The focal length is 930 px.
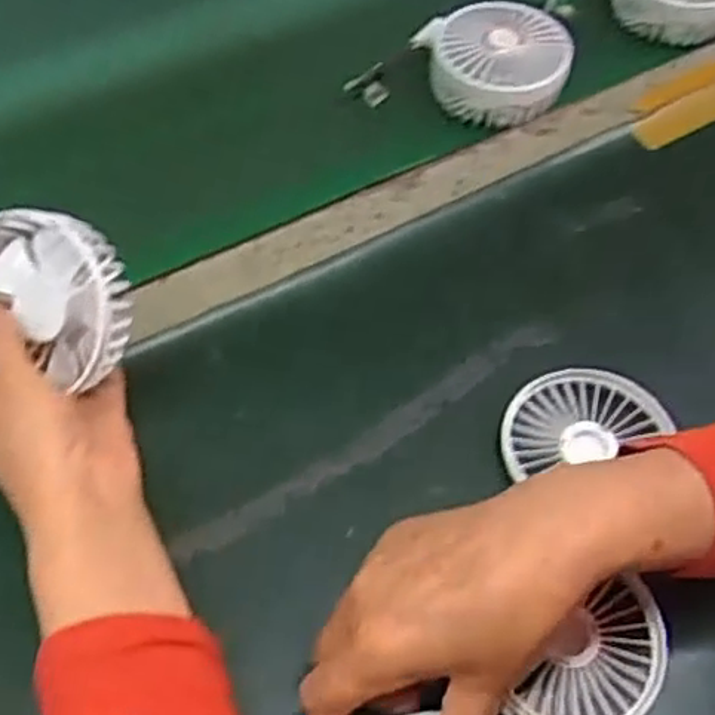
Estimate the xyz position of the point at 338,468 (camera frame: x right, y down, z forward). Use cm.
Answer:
(-1.0, 5.8, 48.5)

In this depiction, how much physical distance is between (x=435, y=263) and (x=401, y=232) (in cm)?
2.8

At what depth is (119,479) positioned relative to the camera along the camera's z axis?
1.314ft

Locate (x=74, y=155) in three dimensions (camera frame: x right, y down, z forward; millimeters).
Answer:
(-191, -137, 627)

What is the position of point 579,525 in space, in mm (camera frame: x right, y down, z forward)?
(84, 64, 360)

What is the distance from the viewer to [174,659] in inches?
14.38

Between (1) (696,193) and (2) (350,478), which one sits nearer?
(2) (350,478)

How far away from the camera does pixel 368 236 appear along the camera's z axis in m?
0.56

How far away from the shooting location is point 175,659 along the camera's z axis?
1.199 ft

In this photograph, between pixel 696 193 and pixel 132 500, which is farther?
pixel 696 193

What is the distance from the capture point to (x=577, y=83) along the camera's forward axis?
2.110ft

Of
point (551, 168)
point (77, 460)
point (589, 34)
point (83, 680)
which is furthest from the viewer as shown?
point (589, 34)

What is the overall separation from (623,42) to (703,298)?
208mm

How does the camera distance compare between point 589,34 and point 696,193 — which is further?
point 589,34

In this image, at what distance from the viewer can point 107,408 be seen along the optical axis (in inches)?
17.64

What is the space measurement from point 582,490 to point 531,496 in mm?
20

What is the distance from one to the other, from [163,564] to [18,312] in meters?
0.14

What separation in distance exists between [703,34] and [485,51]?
6.96 inches

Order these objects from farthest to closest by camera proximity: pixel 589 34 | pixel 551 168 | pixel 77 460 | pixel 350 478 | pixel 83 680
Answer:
1. pixel 589 34
2. pixel 551 168
3. pixel 350 478
4. pixel 77 460
5. pixel 83 680

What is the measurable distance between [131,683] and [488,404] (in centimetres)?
24.1

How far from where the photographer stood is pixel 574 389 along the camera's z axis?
50.8cm

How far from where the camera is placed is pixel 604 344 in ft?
1.78

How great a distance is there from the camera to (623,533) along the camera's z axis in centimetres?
36.1
